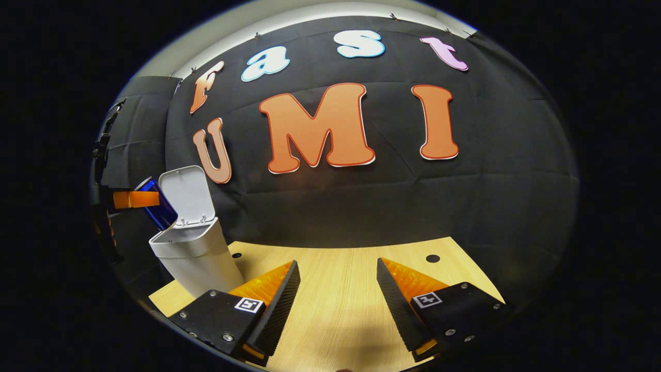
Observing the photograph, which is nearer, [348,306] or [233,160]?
[348,306]

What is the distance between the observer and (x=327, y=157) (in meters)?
0.515

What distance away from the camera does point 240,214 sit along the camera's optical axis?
0.657m

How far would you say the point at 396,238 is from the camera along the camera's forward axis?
58.8cm

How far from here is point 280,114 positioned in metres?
0.489

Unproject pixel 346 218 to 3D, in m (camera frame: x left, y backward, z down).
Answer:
(-0.056, -0.586, 0.115)

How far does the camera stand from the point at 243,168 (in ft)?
1.908

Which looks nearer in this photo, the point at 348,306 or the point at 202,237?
the point at 202,237

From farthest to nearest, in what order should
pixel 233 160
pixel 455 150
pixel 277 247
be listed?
pixel 277 247 → pixel 233 160 → pixel 455 150

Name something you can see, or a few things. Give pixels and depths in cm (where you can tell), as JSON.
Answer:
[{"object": "bin", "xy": [199, 258], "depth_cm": 27.2}, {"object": "can", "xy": [155, 211]}, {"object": "open lid", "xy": [187, 195]}]

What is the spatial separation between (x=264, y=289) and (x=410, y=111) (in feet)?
1.912

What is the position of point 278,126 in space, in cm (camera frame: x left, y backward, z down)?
(17.6, -50.3, -24.5)

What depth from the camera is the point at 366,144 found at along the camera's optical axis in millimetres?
486

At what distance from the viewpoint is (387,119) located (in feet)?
1.489

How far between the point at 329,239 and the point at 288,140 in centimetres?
44.5

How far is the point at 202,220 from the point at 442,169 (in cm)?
82.3

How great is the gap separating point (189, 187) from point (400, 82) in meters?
0.779

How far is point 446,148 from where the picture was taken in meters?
0.447
